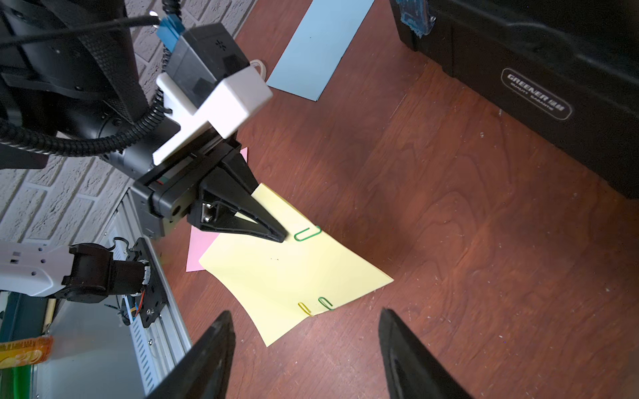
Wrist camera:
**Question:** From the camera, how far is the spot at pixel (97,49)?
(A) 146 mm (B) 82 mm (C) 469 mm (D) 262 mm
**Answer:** (A) 146 mm

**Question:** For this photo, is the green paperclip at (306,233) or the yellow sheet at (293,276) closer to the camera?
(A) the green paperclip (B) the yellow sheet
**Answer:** (A) the green paperclip

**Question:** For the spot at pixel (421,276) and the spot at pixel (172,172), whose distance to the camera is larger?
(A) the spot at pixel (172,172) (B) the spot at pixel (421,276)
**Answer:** (B) the spot at pixel (421,276)

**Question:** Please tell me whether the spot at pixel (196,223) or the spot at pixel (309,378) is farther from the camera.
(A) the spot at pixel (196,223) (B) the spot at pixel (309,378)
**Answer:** (B) the spot at pixel (309,378)

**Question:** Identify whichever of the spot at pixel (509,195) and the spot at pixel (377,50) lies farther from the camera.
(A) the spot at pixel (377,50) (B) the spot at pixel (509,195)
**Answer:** (A) the spot at pixel (377,50)

